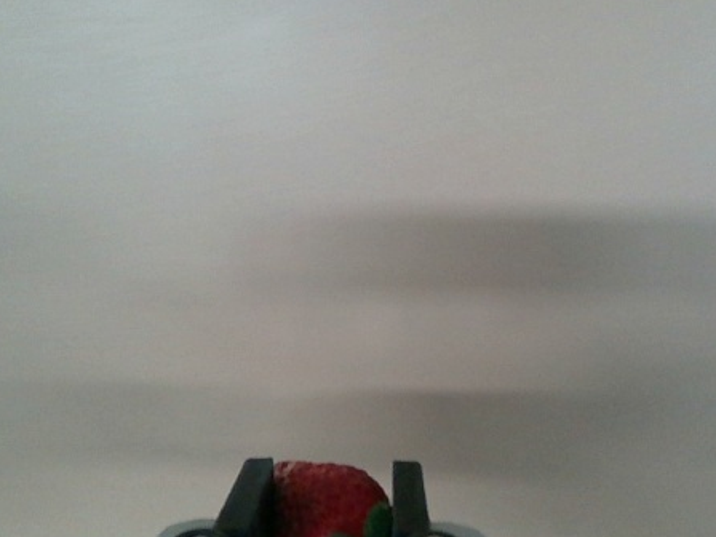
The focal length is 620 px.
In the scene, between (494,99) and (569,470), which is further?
(569,470)

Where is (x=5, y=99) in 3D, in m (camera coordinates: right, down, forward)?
(-0.132, -0.063, 0.235)

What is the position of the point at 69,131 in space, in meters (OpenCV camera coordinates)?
(-0.109, -0.052, 0.236)

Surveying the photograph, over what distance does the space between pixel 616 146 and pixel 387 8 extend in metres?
0.097

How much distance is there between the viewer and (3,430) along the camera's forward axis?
0.261 metres

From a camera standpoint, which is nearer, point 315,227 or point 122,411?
point 315,227

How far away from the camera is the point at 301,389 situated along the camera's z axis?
24.9 cm

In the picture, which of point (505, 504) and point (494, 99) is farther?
point (505, 504)

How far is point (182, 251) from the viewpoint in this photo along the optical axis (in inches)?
9.52

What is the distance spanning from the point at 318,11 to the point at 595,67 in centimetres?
10.1

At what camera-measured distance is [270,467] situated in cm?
15.5

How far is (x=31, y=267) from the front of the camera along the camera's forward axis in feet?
0.811

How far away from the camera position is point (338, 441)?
0.253 metres

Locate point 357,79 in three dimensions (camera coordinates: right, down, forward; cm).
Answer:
(0.0, -6.9, 22.5)

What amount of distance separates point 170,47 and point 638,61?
0.169 metres

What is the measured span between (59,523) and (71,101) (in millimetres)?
178

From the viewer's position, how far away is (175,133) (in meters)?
0.233

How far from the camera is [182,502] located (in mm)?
262

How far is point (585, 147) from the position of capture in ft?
0.739

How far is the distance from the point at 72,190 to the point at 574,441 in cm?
22.2

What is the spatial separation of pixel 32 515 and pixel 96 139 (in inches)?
6.46
